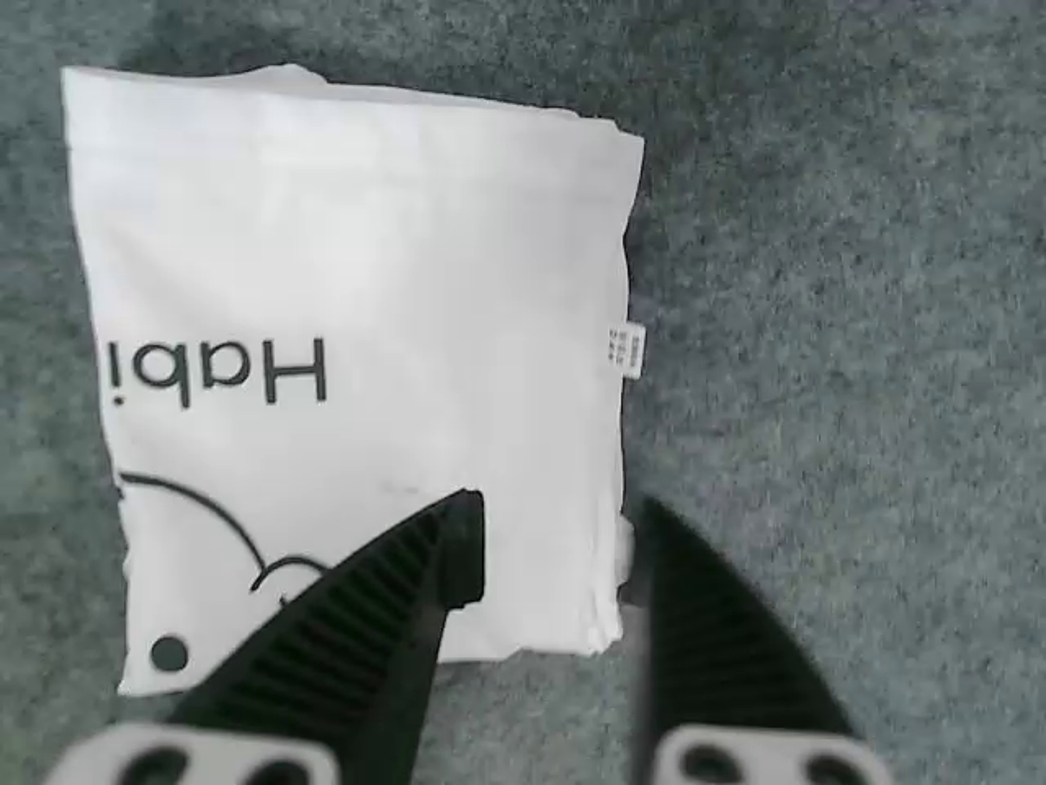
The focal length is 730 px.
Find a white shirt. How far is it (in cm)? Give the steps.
Location: (360, 344)
Endpoints: (98, 382), (642, 332)
Apparent size = sqrt((642 - 98)**2 + (382 - 332)**2) = 546 px
True size ~ 15.1 cm
Distance = focal length * true size / apparent size = 730 * 15.1 / 546 = 20.2 cm
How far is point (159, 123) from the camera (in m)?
0.18
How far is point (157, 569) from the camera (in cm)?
20.9
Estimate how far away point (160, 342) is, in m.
0.20
